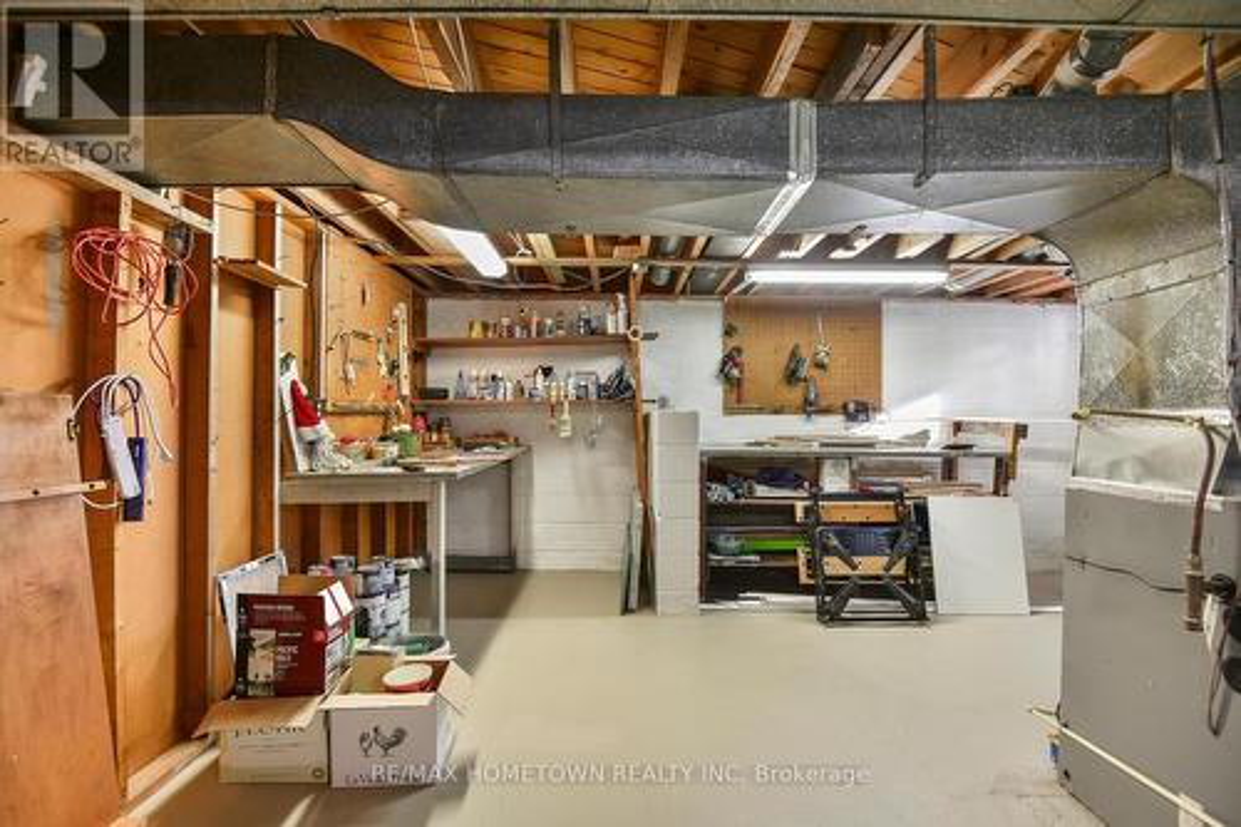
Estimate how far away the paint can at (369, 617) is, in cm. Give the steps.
Endpoints: (371, 596), (371, 640)
Physical size ≈ 20.3 cm
Size in the image = 640 - 596 = 44 px
Focal length ≈ 640 px
Distance = focal length * physical size / size in the image = 640 * 20.3 / 44 = 295.3 cm
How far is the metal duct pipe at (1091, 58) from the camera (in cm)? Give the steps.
Endpoints: (1041, 93), (1129, 34)
Physical size ≈ 30.8 cm
Size in the image = sqrt((1129 - 1041)^2 + (93 - 34)^2) = 106 px
Distance = focal length * physical size / size in the image = 640 * 30.8 / 106 = 186.0 cm
